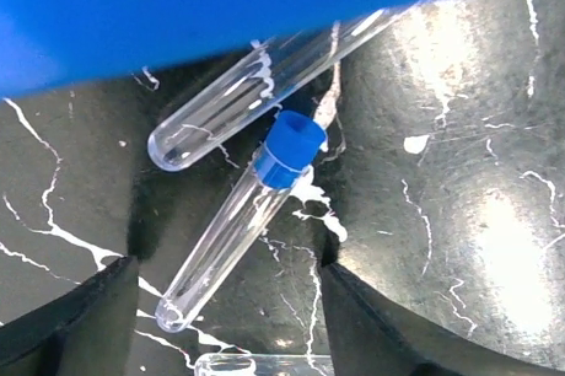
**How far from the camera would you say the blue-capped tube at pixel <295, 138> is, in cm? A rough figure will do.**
Roughly 11 cm from the viewpoint.

